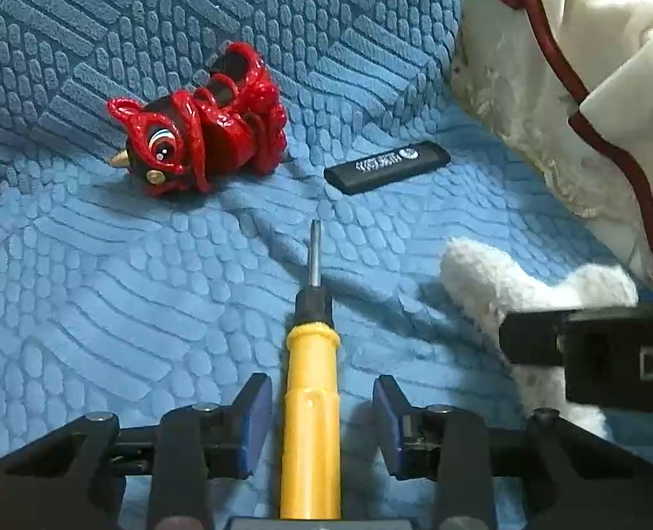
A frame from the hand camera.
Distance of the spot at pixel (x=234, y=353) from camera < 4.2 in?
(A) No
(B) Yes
(A)

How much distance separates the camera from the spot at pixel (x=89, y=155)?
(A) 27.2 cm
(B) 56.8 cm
(A)

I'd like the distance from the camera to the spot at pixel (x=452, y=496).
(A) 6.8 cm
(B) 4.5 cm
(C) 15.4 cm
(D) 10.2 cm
(A)

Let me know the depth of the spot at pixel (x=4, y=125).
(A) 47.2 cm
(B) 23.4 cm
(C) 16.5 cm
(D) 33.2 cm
(B)

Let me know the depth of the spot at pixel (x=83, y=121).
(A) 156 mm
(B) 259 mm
(B)

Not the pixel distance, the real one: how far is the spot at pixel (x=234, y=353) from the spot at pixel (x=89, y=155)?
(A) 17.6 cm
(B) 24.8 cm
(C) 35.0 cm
(A)

